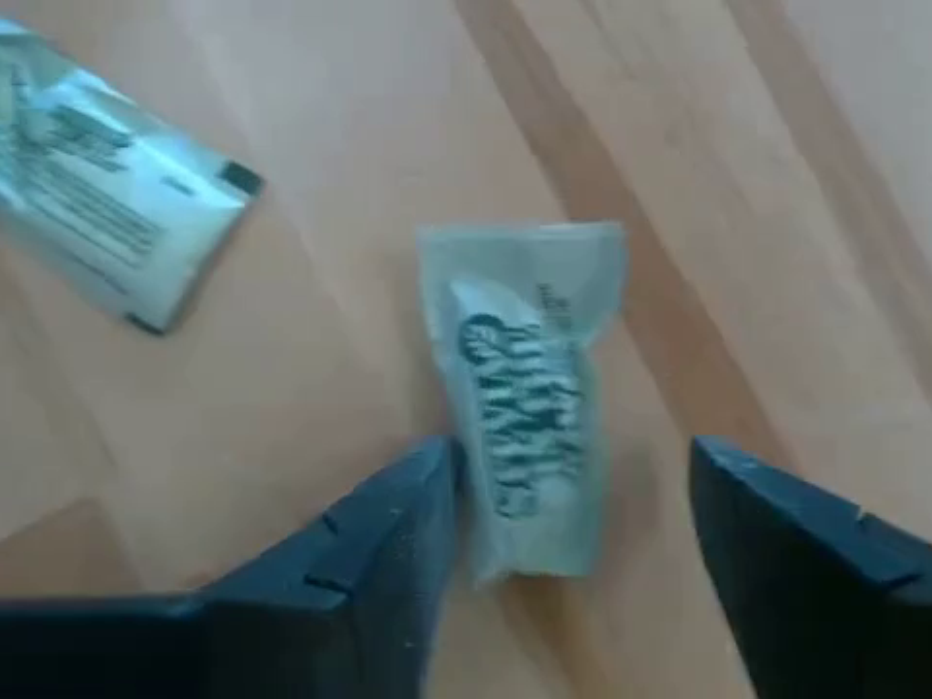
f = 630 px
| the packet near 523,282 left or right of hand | left |
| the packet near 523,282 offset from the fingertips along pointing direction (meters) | 0.011 |
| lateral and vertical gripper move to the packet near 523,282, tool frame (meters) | left by 0.010, up by 0.028 |
